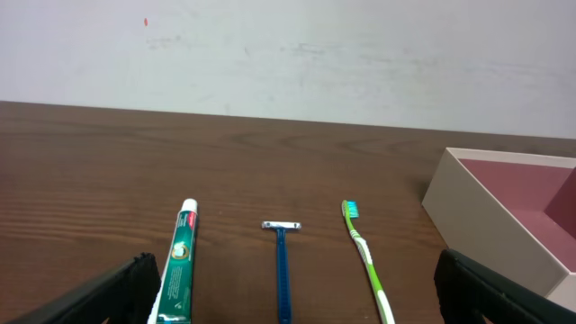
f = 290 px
Q1. Lateral alignment with the green toothbrush @ (365,256): which direction should the gripper move?
(A) right
(B) left
A1. A

Q2. To bring the blue razor @ (281,261) to the toothpaste tube @ (178,261), should the robot move it toward the left or the right side of the image?
(A) left
(B) right
A2. A

